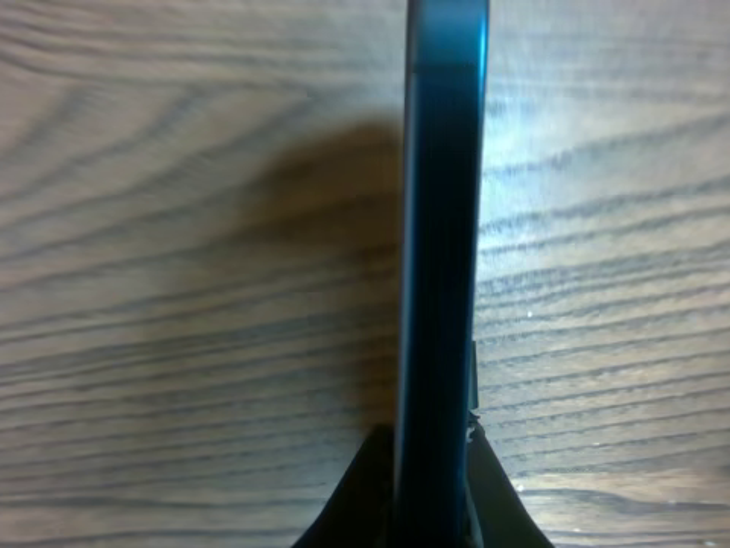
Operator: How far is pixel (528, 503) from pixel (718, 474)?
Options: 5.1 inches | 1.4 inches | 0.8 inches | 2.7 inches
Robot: 2.7 inches
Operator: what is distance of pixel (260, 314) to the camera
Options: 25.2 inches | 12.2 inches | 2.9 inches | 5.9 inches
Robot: 5.9 inches
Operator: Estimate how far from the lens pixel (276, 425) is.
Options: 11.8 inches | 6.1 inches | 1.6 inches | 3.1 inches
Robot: 6.1 inches
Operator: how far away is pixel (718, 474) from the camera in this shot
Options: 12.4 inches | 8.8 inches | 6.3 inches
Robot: 6.3 inches
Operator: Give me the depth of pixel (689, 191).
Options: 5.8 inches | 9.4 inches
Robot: 5.8 inches
